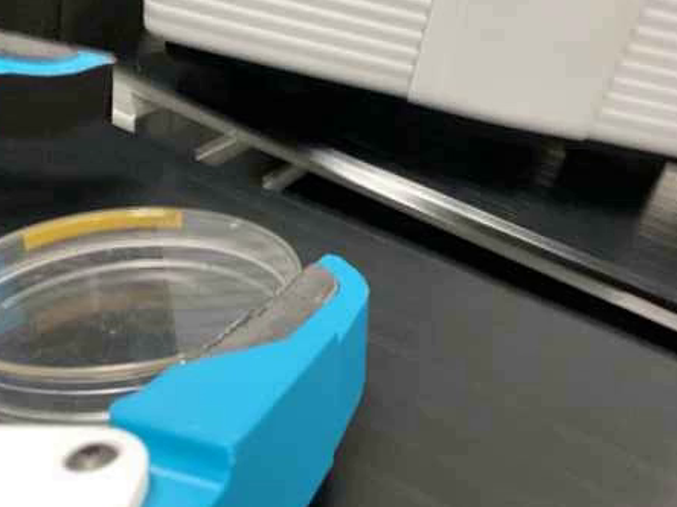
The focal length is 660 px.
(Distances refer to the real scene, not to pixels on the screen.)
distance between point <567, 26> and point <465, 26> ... 1.5 inches
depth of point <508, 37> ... 9.9 inches
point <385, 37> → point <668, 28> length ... 4.2 inches
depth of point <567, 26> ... 9.7 inches
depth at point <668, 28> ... 9.7 inches
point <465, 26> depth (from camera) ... 9.9 inches
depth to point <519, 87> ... 10.3 inches
